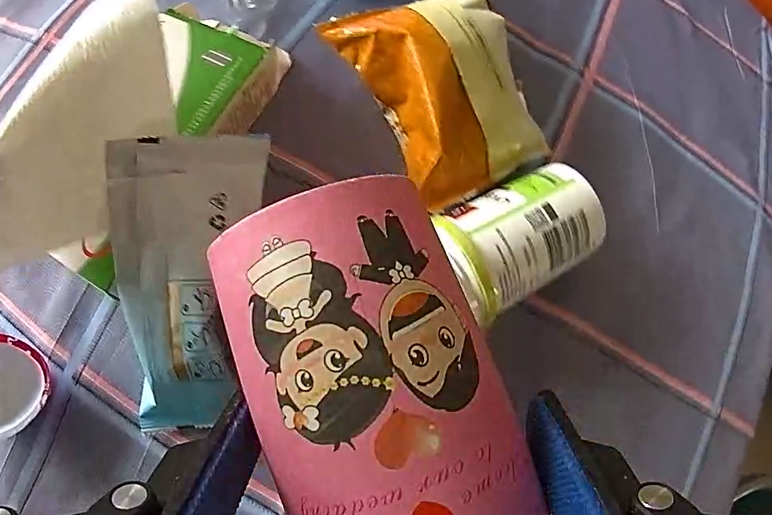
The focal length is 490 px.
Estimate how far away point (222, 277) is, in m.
0.096
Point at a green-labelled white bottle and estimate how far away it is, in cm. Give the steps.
Pixel: (523, 241)
Opposite edges: (503, 185), (548, 282)
Span in pixels = sqrt((548 - 503)**2 + (282 - 185)**2) = 107 px
Physical span ~ 4.9 cm
Distance from the camera = focal length * physical span / span in pixels = 490 * 4.9 / 107 = 22.4 cm
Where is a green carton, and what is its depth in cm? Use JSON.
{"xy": [219, 80], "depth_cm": 22.1}
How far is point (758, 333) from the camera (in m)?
0.270
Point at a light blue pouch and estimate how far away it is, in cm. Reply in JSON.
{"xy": [179, 273], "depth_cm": 18.7}
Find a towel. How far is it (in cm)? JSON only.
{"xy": [82, 112], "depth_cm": 15.8}
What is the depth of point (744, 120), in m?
0.313
